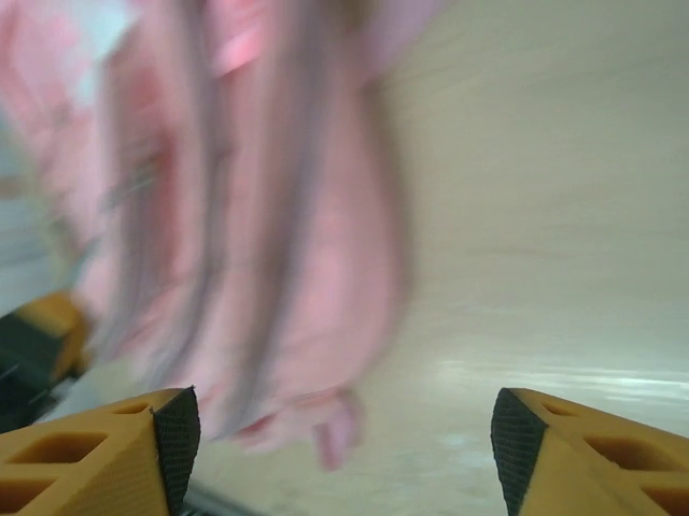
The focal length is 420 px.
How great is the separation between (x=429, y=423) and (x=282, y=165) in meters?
0.18

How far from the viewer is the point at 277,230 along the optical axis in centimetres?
22.1

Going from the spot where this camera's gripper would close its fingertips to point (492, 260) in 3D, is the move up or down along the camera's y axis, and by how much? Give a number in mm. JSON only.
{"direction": "up", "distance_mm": 34}

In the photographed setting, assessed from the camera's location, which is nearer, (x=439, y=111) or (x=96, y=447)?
(x=96, y=447)

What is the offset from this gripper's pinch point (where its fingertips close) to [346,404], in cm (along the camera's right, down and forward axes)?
(-0.1, 7.0, 20.6)

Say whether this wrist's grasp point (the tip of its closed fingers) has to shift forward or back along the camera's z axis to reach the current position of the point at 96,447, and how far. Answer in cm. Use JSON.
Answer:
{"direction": "back", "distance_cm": 2.4}

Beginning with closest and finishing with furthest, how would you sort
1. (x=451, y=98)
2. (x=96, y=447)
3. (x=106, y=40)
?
(x=96, y=447) → (x=451, y=98) → (x=106, y=40)

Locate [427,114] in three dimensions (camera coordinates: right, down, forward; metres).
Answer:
(0.039, -0.069, 0.203)

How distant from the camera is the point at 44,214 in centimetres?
58.7

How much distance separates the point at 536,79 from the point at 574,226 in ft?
0.21

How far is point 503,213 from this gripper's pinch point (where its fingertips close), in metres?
0.14

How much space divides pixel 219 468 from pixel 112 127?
1.253 ft

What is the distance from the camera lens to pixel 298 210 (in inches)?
8.57

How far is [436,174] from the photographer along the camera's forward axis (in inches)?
8.23

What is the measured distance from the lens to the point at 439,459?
26.1 centimetres

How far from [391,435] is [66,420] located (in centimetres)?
24.0

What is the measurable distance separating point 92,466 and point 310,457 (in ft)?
1.04

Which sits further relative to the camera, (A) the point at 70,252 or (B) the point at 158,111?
(A) the point at 70,252

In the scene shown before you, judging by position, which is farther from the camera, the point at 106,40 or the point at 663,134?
the point at 106,40

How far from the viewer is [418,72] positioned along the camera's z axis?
0.658 feet

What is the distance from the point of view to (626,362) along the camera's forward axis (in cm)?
17.9

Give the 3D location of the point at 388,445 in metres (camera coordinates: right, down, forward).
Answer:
(0.028, 0.129, 0.285)

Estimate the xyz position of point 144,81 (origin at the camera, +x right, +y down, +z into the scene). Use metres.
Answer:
(-0.115, -0.100, 0.237)

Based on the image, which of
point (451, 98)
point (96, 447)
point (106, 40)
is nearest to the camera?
point (96, 447)

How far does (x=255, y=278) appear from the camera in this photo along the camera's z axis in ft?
0.75

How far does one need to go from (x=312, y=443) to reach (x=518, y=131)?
280 mm

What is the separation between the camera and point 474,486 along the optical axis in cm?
25.0
